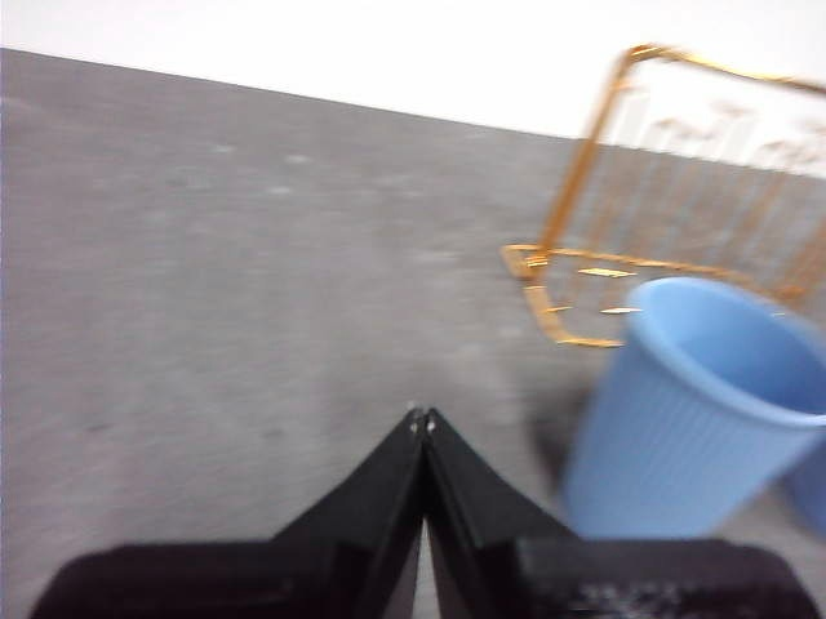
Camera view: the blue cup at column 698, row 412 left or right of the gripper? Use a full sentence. Aligning the TCP with the blue cup at column 698, row 412 requires a shift to the right.
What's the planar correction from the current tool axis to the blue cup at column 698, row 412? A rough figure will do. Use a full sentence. To center the blue cup at column 698, row 412 on the tool axis, the gripper moves 93 mm to the right and 30 mm down.
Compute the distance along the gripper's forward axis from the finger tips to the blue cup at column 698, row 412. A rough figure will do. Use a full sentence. Projected onto the approach axis, the distance from the fingertips to the blue cup at column 698, row 412 comes to 60 mm.
